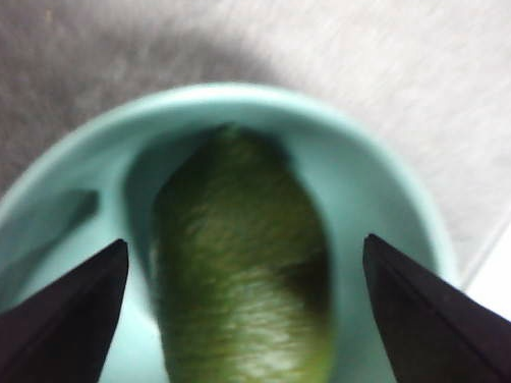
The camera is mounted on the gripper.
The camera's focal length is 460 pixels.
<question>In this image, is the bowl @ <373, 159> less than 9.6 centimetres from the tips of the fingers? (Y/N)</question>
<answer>Y.</answer>
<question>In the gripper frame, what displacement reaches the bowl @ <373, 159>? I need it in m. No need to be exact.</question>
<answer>The fingertips will meet the bowl @ <373, 159> after a gripper-frame move of 0.03 metres right, 0.02 metres up and 0.01 metres forward.</answer>
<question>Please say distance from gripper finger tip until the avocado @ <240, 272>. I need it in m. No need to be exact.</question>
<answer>Straight-line range from the fingertips to the avocado @ <240, 272>: 0.01 metres.</answer>
